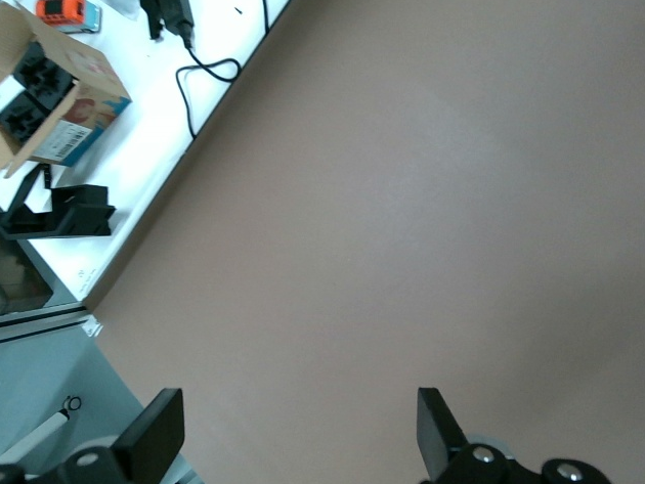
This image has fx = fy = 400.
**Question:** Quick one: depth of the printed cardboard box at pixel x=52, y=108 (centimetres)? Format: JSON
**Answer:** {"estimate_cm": 70.2}

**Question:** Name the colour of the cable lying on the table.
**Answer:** Black

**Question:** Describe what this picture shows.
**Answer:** A robot gripper's black fingers are seen above a plain beige-grey floor, beside a white table holding an open cardboard box, a black bracket-like part and a cable.

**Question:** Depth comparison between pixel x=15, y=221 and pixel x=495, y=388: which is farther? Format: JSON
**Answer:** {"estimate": "pixel x=15, y=221"}

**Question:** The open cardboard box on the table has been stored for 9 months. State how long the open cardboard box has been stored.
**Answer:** The open cardboard box has been stored for 9 months.

